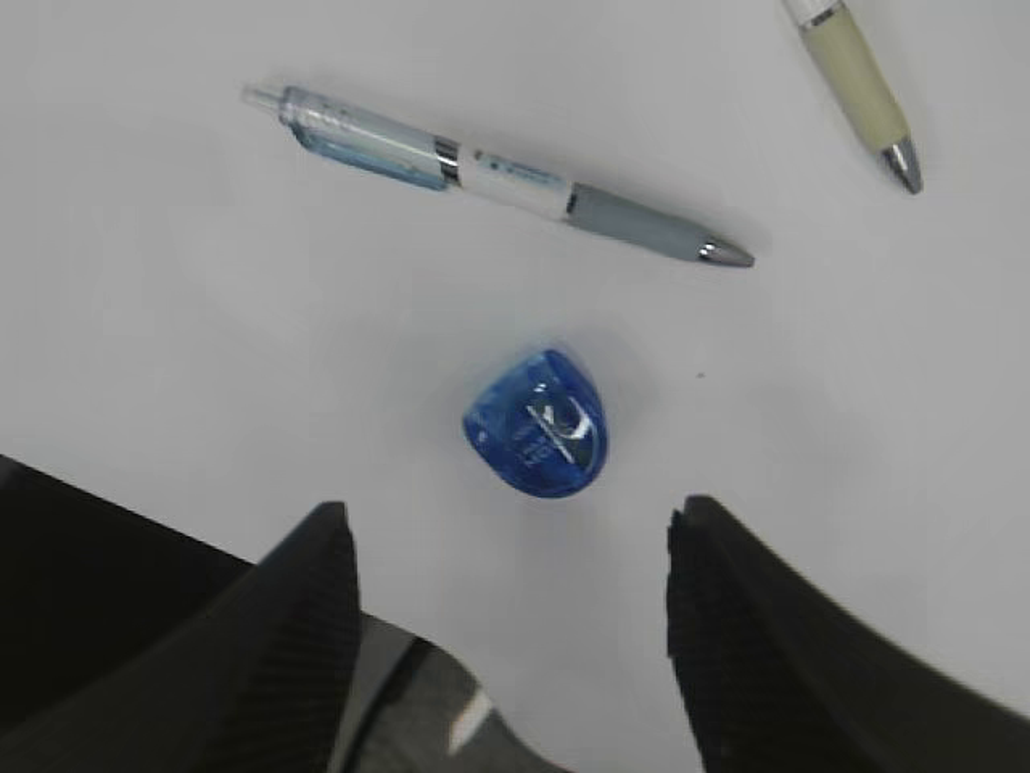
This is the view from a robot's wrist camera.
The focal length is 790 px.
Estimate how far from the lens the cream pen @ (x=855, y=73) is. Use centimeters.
21 cm.

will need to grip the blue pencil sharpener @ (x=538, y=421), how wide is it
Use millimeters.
38 mm.

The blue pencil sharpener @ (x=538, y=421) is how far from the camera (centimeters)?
23 cm.

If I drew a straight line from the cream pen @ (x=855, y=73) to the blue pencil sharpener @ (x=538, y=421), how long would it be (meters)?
0.13 m.

